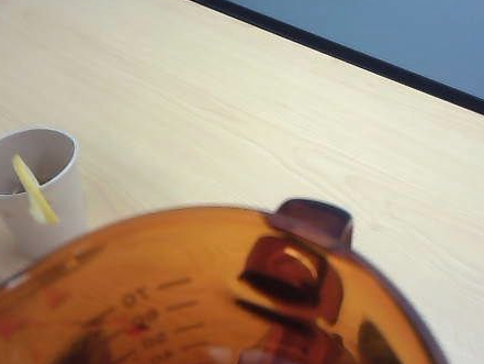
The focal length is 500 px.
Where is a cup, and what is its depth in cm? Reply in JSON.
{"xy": [48, 150], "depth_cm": 41.3}
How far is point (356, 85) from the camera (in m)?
0.64
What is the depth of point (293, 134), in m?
0.56
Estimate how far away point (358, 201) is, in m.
0.48
